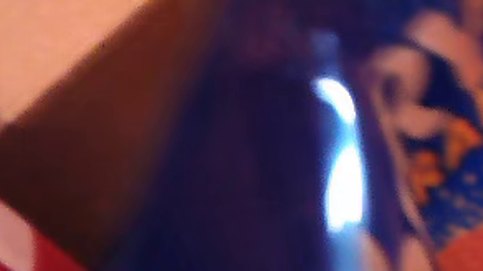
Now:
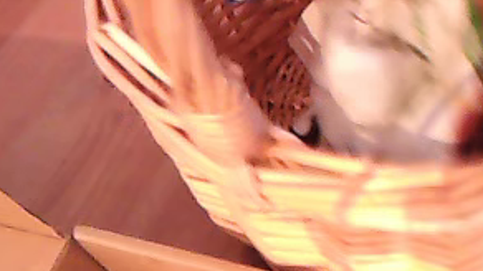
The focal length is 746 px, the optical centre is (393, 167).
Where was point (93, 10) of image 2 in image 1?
out of view
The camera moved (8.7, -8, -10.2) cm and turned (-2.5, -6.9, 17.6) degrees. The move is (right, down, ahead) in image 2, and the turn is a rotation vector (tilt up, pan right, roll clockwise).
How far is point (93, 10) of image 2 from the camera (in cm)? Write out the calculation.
In image 1: out of view, so can't triangulate
Depth by eye ≈ 24.3 cm
